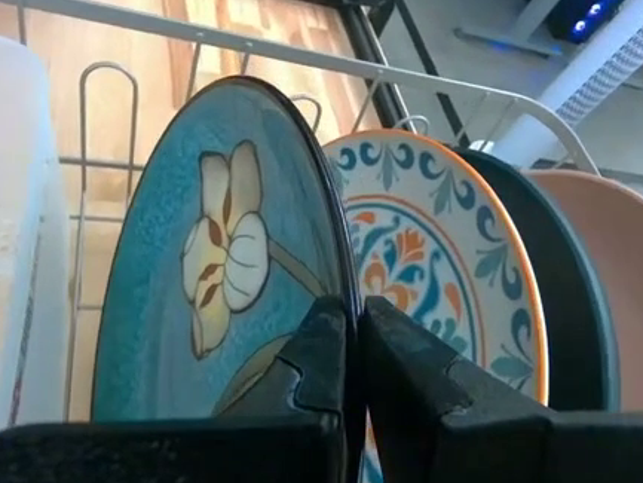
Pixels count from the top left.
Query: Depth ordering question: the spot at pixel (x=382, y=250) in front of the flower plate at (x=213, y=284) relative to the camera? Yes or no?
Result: no
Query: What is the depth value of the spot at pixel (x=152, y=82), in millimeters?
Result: 411 mm
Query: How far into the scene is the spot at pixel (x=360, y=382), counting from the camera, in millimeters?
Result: 97 mm
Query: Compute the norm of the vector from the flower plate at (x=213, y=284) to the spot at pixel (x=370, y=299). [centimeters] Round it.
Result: 10 cm
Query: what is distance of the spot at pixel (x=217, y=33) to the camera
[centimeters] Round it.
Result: 25 cm
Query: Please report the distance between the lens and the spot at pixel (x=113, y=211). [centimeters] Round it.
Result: 33 cm
